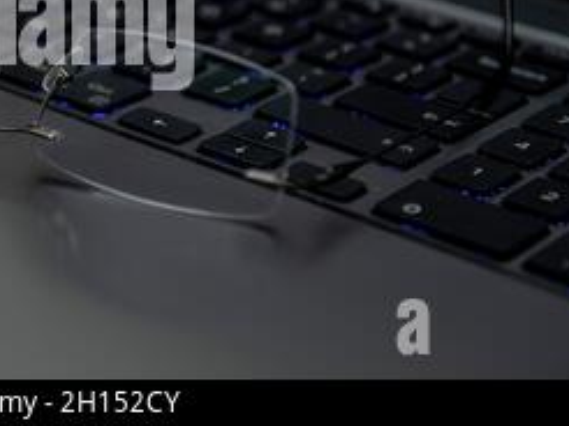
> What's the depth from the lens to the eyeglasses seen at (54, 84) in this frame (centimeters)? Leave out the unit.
50.1
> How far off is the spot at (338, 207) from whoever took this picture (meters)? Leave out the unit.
0.463
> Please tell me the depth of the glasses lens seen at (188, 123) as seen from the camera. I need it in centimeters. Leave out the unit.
49.2
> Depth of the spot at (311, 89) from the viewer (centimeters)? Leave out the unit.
50.9
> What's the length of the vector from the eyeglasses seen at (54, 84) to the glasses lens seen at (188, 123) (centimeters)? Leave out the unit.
3.3
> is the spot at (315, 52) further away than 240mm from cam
Yes
